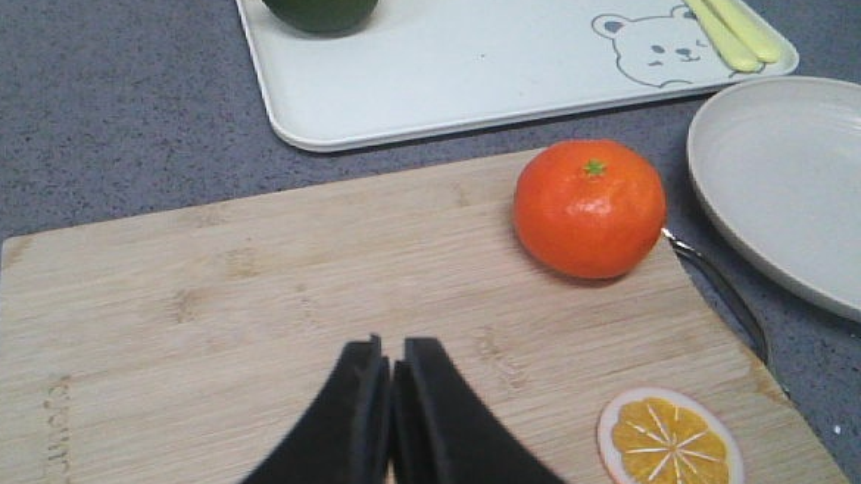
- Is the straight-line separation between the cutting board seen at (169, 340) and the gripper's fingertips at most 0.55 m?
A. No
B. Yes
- B
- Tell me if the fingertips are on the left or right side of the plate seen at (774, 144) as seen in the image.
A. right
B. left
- B
